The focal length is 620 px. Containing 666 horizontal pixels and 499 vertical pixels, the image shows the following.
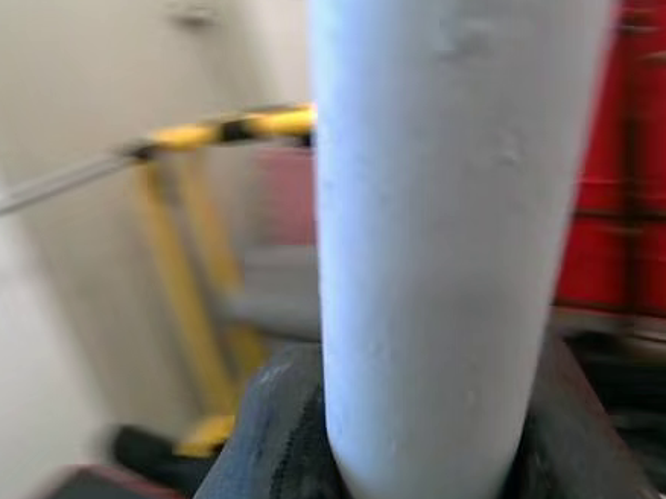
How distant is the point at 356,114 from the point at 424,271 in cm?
1.5

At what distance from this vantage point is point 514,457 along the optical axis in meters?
0.068

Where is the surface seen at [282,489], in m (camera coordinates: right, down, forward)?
(-0.005, 0.024, 0.062)

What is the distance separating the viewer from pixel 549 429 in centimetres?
6.7

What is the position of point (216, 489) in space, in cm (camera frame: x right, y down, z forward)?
(-1.2, 2.4, 6.3)

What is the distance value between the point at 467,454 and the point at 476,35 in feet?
0.135

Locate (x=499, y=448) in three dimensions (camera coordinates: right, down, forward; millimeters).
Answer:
(17, 21, 65)

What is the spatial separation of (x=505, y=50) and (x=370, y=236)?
0.020m

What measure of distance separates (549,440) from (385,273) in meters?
0.027

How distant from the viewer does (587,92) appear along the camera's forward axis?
0.169 feet

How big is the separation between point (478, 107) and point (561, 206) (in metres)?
0.015

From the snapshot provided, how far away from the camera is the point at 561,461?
64 mm

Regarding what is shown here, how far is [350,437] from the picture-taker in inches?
2.58

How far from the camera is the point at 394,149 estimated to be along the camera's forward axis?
2.02 inches

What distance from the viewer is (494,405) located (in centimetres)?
6.2

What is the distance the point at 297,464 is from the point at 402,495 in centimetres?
1.2

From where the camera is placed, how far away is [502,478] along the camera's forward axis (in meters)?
0.069

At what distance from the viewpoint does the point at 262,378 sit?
75mm
